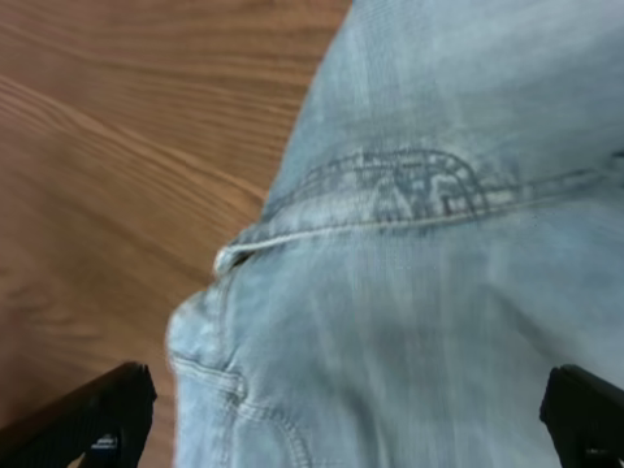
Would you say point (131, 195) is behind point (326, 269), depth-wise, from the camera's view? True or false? True.
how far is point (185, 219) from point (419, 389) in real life Around 201 millimetres.
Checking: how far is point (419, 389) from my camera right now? Around 219 millimetres.
